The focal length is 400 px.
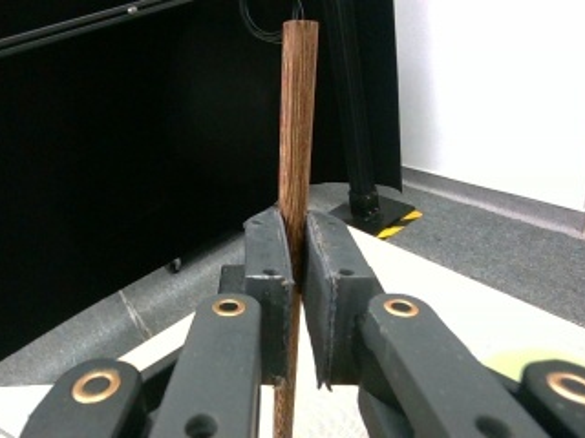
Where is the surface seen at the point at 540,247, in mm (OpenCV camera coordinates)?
(832, 96, 1410)

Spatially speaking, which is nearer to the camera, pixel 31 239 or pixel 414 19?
pixel 31 239

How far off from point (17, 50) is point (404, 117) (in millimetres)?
1515

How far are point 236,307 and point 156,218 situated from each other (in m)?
1.48

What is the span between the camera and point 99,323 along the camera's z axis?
4.752 ft

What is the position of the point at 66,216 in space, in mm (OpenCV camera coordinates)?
(-750, -9, 1256)

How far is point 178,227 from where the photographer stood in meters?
1.53

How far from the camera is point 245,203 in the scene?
1.69 metres

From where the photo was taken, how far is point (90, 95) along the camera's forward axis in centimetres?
117.0

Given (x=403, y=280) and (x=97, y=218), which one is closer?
(x=403, y=280)

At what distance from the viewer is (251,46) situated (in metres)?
1.43

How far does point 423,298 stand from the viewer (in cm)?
52.5

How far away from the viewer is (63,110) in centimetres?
113.6

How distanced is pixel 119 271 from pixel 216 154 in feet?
1.89

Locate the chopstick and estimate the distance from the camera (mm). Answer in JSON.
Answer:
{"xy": [297, 110], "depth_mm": 93}

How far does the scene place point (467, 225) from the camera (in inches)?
62.74

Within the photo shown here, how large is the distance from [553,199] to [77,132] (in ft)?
5.36

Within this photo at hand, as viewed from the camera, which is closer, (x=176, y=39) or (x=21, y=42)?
(x=21, y=42)
